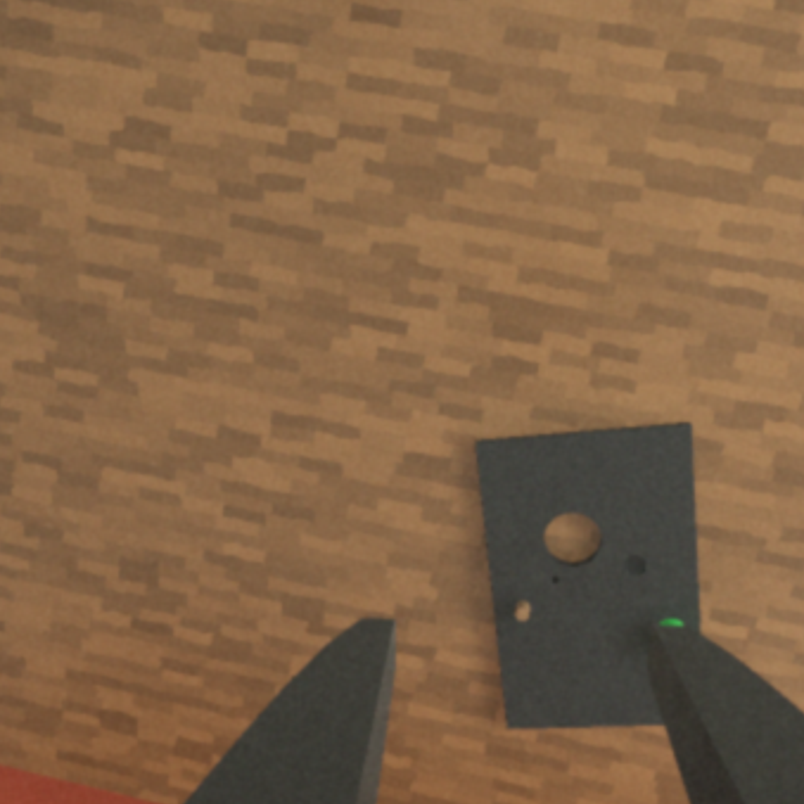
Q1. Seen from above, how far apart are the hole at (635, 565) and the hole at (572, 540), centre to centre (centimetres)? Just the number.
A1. 4.2

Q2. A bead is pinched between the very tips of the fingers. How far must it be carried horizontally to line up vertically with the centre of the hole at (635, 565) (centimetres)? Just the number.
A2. 13.6

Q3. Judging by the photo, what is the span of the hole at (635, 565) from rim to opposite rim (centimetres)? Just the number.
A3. 1.4

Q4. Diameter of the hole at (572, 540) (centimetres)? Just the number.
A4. 3.6

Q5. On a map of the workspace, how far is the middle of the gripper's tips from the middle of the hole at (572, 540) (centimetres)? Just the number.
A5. 10.8

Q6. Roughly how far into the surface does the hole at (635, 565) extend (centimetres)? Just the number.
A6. 0.3

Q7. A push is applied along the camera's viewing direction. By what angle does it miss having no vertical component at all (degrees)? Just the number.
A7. 75

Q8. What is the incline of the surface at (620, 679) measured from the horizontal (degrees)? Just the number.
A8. 0

